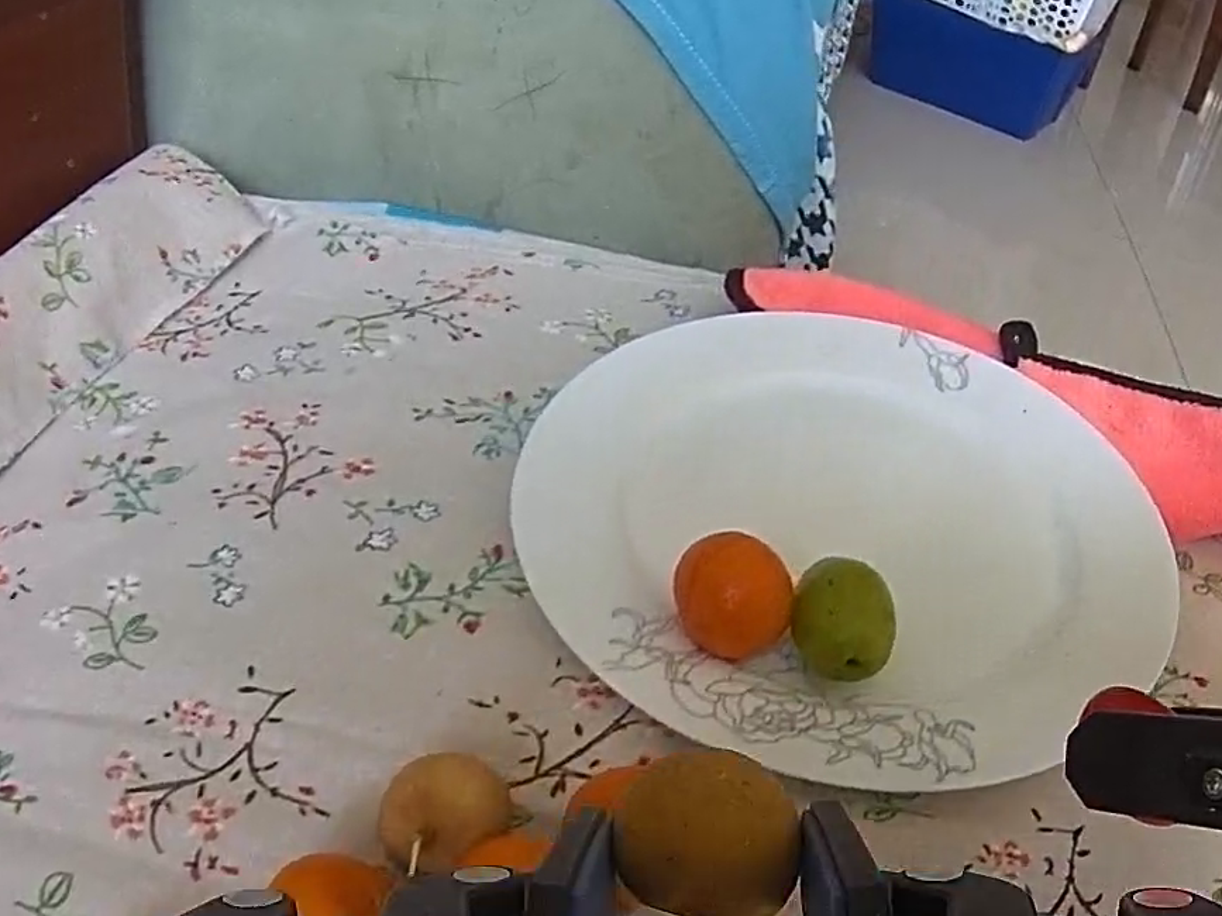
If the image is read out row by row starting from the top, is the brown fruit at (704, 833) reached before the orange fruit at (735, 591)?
no
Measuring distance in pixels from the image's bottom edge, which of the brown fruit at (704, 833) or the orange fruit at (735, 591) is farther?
the orange fruit
